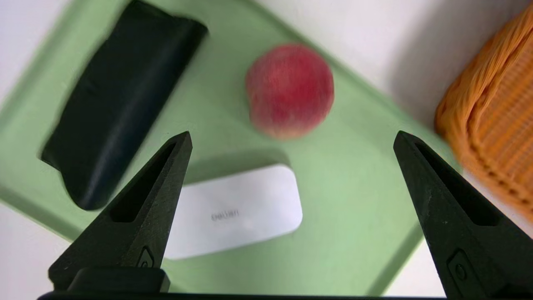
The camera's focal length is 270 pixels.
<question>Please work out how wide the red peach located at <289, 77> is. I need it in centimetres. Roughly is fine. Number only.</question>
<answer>6</answer>
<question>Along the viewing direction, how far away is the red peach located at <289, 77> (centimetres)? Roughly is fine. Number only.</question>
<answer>18</answer>
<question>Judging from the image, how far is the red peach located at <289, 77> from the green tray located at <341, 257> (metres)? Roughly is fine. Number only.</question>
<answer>0.19</answer>
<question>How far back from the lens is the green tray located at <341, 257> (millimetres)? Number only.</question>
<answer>267</answer>
